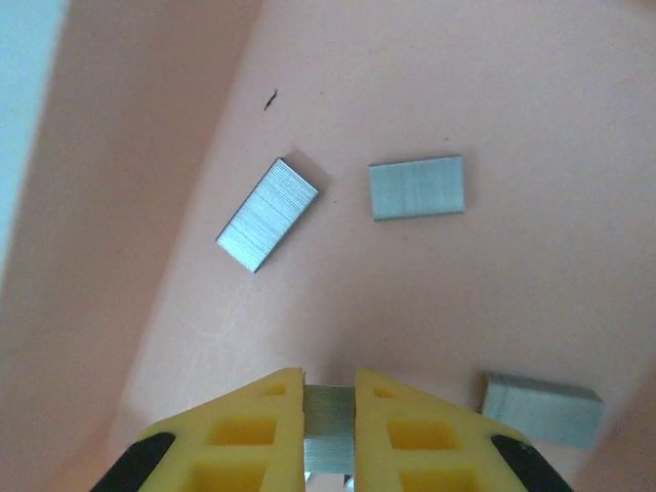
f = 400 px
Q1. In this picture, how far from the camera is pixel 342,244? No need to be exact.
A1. About 97 mm.

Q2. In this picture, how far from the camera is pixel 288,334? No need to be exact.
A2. About 103 mm.

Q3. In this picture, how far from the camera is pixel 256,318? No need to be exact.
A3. About 104 mm.

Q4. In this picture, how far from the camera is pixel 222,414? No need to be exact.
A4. About 70 mm.

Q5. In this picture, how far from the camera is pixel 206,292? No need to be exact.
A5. About 105 mm.

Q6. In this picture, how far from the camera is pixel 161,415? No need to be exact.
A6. About 115 mm.

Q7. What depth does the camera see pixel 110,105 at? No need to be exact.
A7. Approximately 64 mm.

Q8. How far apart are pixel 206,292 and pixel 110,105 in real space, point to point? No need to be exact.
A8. That's roughly 54 mm.

